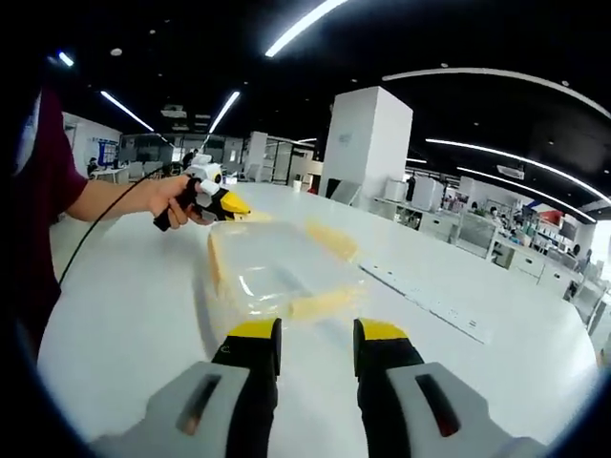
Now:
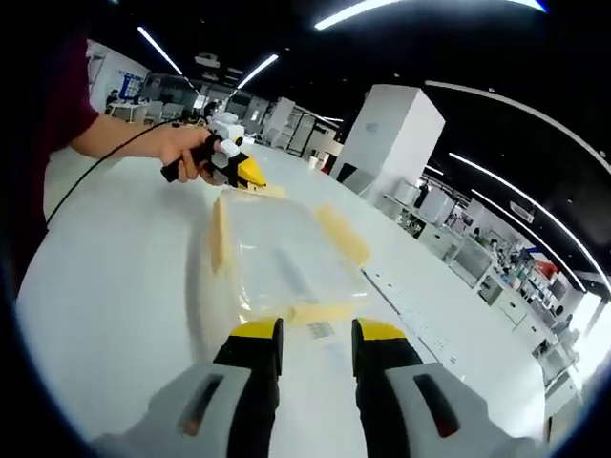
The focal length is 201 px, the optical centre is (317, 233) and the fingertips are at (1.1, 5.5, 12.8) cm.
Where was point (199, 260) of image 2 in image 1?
[205, 294]
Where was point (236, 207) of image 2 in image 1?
[227, 238]
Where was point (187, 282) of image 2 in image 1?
[198, 315]
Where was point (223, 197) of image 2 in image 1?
[213, 231]
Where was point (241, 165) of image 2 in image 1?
[223, 199]
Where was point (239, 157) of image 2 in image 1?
[220, 193]
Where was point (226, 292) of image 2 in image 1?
[231, 309]
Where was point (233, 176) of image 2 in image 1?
[219, 212]
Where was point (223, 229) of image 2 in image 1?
[218, 258]
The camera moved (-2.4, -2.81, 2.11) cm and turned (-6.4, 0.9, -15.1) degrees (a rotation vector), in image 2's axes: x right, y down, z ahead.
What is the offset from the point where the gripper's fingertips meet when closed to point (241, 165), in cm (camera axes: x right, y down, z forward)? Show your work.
Same point in image 1: (223, 199)
Lens distortion: small
Corrected for the turn = (223, 199) rotated by (6.4, -0.9, 15.1) degrees = (232, 150)
Parallax in y = 150 − 165 = -15 px
Pixels from centre = 150 − 233 = -83 px
Depth = (focal length × move down − pixels from centre × move ahead) ÷ parallax = (201 × (-2.81) − (-83) × 2.11) ÷ (-15) = (-564.81 − (-175.13)) ÷ (-15) = -389.68 ÷ (-15) = 26.0 cm
Right of the camera ≈ -10.9 cm
Down from the camera ≈ -9.7 cm
From the fingertips = (right, down, depth) − fingertips = (-10.9, -9.7, 26.0) − (1.1, 5.5, 12.8) = (-12.0, -15.2, 13.2) cm
Between the fingers? no
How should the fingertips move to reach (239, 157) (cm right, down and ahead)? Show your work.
Same point in image 1: (220, 193)
Lens distortion: small
Corrected for the turn = (220, 193) rotated by (6.4, -0.9, 15.1) degrees = (230, 143)
Parallax in y = 143 − 157 = -14 px
Pixels from centre = 143 − 233 = -90 px
Depth = (focal length × move down − pixels from centre × move ahead) ÷ parallax = (201 × (-2.81) − (-90) × 2.11) ÷ (-14) = (-564.81 − (-189.9)) ÷ (-14) = -374.91 ÷ (-14) = 26.8 cm
Right of the camera ≈ -11.7 cm
Down from the camera ≈ -11.3 cm
From the fingertips = (right, down, depth) − fingertips = (-11.7, -11.3, 26.8) − (1.1, 5.5, 12.8) = (-12.8, -16.8, 14.0) cm
Between the fingers? no
